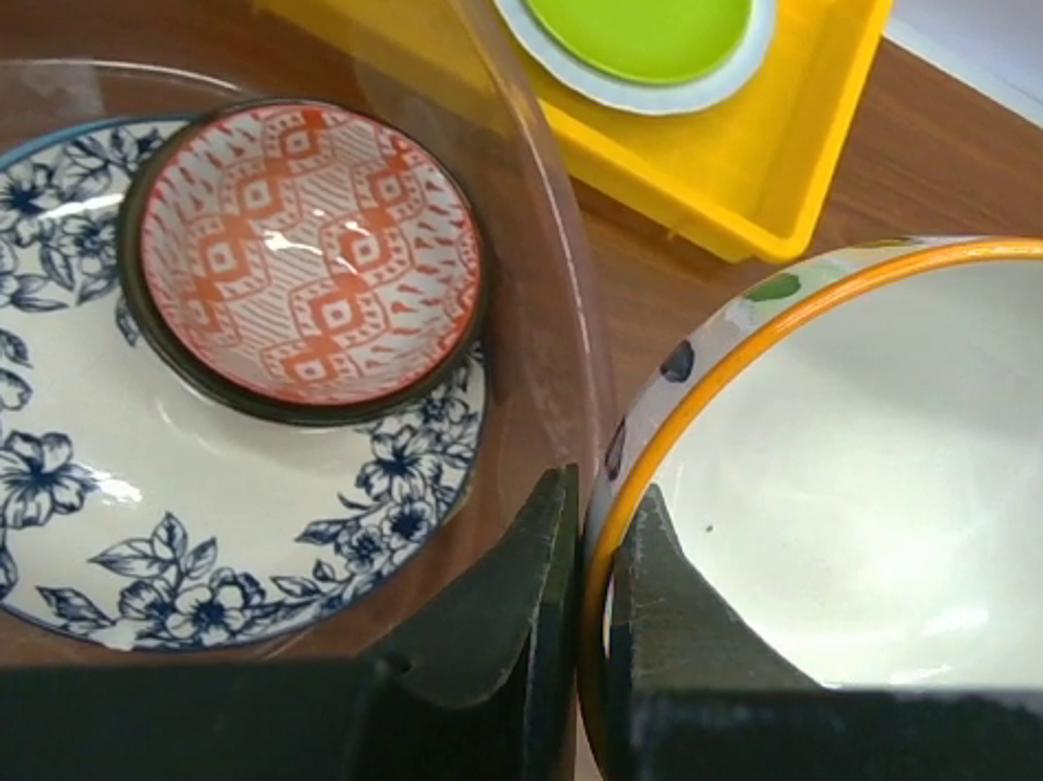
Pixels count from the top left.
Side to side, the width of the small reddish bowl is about 0.123 m.
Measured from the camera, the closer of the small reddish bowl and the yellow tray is the small reddish bowl.
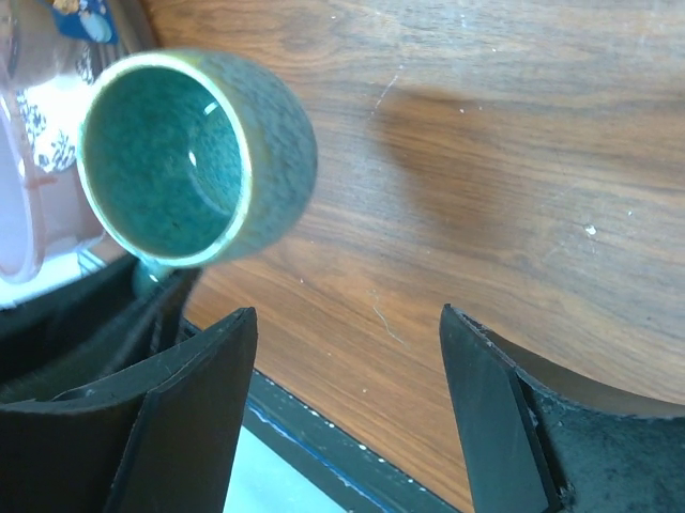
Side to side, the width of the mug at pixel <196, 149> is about 0.111 m.
